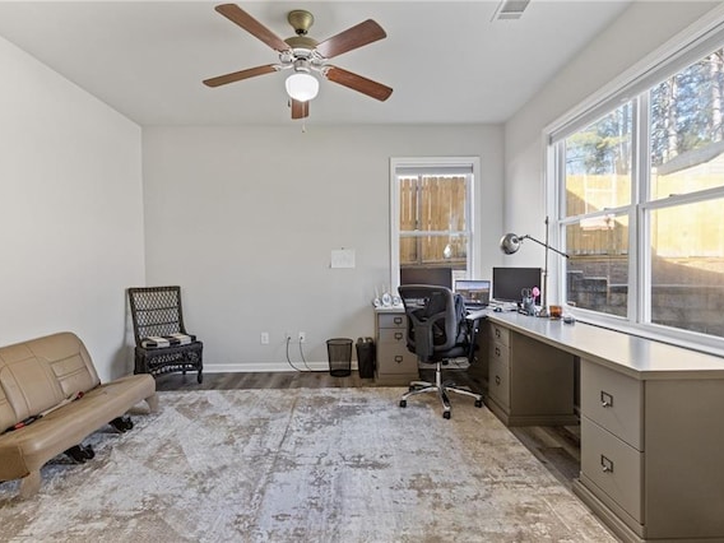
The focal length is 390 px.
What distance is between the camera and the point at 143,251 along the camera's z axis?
13.9ft

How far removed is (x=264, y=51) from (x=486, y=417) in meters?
3.18

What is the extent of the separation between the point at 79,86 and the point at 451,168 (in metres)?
3.66

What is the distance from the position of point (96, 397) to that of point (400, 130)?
3735 millimetres

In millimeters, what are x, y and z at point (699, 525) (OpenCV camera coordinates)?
(1374, 1038, 1616)

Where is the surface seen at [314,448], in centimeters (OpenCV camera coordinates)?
(-31, 115, 250)

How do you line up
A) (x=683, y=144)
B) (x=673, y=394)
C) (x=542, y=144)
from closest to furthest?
(x=673, y=394) < (x=683, y=144) < (x=542, y=144)

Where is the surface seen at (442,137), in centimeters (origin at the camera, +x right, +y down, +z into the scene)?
(90, -151, 437)

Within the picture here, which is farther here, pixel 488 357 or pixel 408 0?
pixel 488 357

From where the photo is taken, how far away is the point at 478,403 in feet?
10.6

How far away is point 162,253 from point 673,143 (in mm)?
4502

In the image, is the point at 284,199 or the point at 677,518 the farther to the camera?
the point at 284,199

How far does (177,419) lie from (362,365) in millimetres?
1809

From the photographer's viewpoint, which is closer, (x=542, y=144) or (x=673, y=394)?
(x=673, y=394)

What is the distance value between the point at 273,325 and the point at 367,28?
3162mm

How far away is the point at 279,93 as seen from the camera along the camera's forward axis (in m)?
3.42

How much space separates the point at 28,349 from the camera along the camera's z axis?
251 cm

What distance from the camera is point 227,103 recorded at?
363 centimetres

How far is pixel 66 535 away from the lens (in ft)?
5.57

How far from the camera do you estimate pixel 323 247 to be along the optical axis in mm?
4337

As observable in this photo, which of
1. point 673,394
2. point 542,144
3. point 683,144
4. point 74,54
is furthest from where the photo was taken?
point 542,144

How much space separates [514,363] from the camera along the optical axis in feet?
9.46

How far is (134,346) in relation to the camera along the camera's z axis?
407 cm
